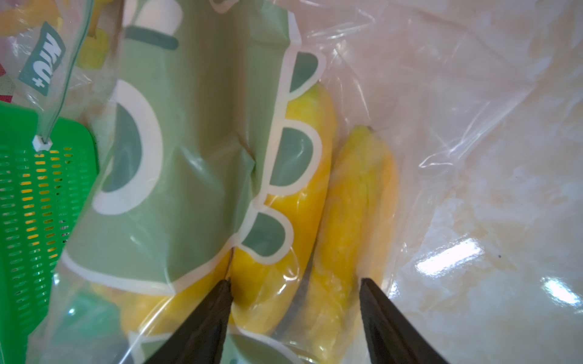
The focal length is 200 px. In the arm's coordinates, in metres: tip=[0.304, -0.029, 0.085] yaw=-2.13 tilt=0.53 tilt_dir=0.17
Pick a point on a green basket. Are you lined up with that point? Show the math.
Green basket: at (61, 190)
Going straight down, the gripper lands at: (326, 237)
Error right in the image ≈ -0.293 m
Error up in the image ≈ 0.025 m
Image right, in the arm's axes = (cos(yaw), sin(yaw)) = (cos(-2.13), sin(-2.13)) = (-0.531, -0.848)
Image up, in the arm's axes = (-sin(yaw), cos(yaw)) = (0.848, -0.531)
Move = error right × image right + error up × image up = -0.293 × (-0.531, -0.848) + 0.025 × (0.848, -0.531) = (0.177, 0.235) m
Goal = tip + move = (0.304, -0.029) + (0.177, 0.235) = (0.481, 0.206) m
Distance to move = √(0.177² + 0.235²) = 0.294 m
Lined up (within 0.02 m)? 0.294 ≥ 0.02, so no
